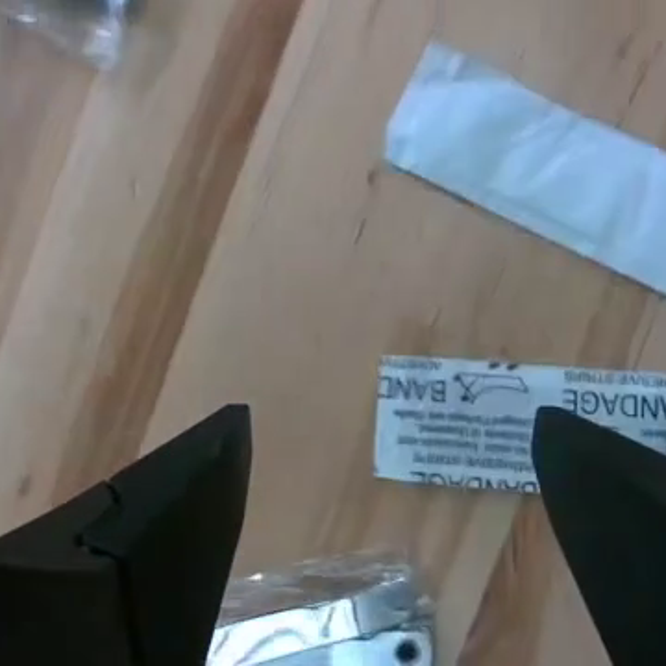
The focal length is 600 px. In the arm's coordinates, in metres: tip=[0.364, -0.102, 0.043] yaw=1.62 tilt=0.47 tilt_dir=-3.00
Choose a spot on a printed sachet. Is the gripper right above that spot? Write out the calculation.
Printed sachet: at (481, 426)
Spot straight below the gripper: (387, 436)
Gap right in the image: about 0.021 m
Gap up in the image: about 0.002 m
Image right, in the arm's axes = (cos(yaw), sin(yaw)) = (cos(1.62), sin(1.62)) = (-0.049, 0.999)
Image up, in the arm's axes = (-sin(yaw), cos(yaw)) = (-0.999, -0.049)
Move = gap right * image right + gap up * image up = 0.021 * (-0.049, 0.999) + 0.002 * (-0.999, -0.049) = (-0.003, 0.021) m
Goal = tip + move = (0.364, -0.102) + (-0.003, 0.021) = (0.361, -0.081) m
Distance to move = sqrt((-0.003)^2 + 0.021^2) = 0.021 m
Lined up (within 0.02 m)? 0.021 >= 0.02, so no
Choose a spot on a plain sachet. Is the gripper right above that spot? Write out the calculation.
Plain sachet: at (596, 189)
Spot straight below the gripper: (387, 436)
Gap right in the image: about 0.047 m
Gap up in the image: about 0.054 m
Image right, in the arm's axes = (cos(yaw), sin(yaw)) = (cos(1.62), sin(1.62)) = (-0.049, 0.999)
Image up, in the arm's axes = (-sin(yaw), cos(yaw)) = (-0.999, -0.049)
Move = gap right * image right + gap up * image up = 0.047 * (-0.049, 0.999) + 0.054 * (-0.999, -0.049) = (-0.056, 0.044) m
Goal = tip + move = (0.364, -0.102) + (-0.056, 0.044) = (0.308, -0.058) m
Distance to move = sqrt((-0.056)^2 + 0.044^2) = 0.071 m
Lined up (within 0.02 m)? 0.071 >= 0.02, so no
